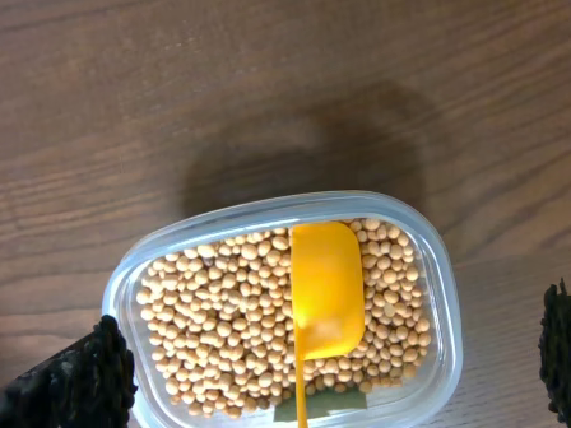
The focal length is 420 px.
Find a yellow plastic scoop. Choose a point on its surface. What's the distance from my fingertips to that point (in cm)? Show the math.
Where the fingertips would meet: at (319, 348), depth ≈ 9.5 cm
Yellow plastic scoop: at (325, 274), depth ≈ 18.4 cm
Forward = object depth - fingertip depth = 18.4 - 9.5 = 8.9 cm
Right of the fingertips ≈ 0.3 cm
Down from the fingertips ≈ 0.0 cm
Total distance = √(forward² + right² + down²) = √(8.9² + 0.3² + 0.0²) = 8.9 cm
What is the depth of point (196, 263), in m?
0.197
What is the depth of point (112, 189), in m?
0.254
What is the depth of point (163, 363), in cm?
20.6
